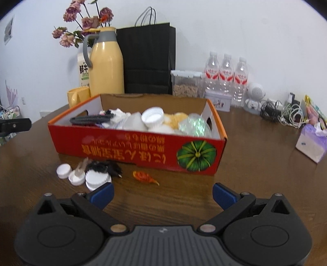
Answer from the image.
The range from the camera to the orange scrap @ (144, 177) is 22cm.
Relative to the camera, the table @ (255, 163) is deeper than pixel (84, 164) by 4cm.
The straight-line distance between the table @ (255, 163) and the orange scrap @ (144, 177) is 22cm.
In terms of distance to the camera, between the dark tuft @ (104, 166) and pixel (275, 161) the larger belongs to pixel (275, 161).
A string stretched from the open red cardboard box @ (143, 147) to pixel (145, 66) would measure 46cm.
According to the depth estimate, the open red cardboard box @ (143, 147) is 23cm from the camera.
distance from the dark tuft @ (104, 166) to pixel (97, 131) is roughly 6cm
